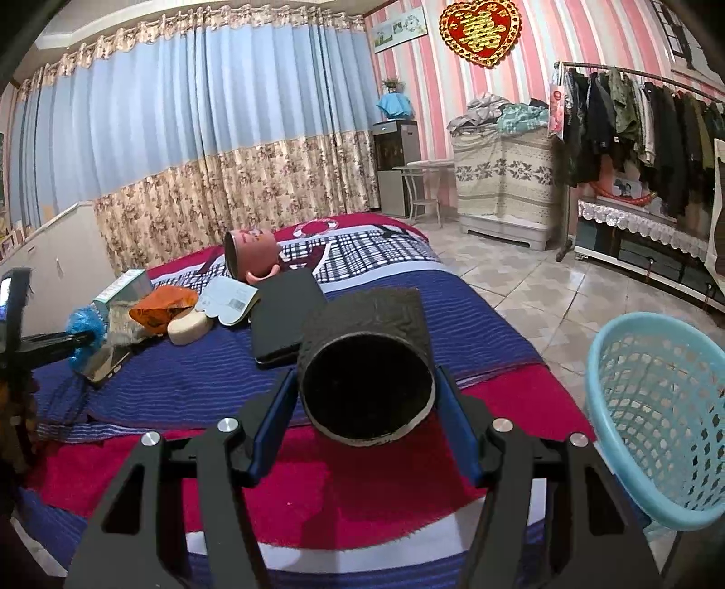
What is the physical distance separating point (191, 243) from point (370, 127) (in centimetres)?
217.3

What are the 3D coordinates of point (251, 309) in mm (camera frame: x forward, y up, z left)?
(280, -12, 119)

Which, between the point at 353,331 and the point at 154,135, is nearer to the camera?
the point at 353,331

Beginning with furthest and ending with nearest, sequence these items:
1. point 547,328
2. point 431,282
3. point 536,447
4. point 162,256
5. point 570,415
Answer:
point 162,256 > point 547,328 > point 431,282 > point 570,415 > point 536,447

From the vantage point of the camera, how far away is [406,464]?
5.15 inches

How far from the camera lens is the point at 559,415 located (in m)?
0.134

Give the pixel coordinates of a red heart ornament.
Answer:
[481, 28]

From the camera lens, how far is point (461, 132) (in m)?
1.682

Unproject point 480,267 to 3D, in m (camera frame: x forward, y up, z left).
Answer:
(1.501, 0.170, -0.669)

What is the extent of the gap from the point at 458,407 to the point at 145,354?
0.333 metres

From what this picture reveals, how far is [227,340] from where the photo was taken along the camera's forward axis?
0.257 metres

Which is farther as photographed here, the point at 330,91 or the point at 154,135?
the point at 330,91

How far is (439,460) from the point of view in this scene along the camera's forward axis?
0.426 feet

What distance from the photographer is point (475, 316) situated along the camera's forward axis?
0.792ft

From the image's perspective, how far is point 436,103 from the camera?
2.154m

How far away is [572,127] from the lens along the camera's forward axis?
40.52 inches

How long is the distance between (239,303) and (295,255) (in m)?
0.168

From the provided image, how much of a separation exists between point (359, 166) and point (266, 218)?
44.53 inches
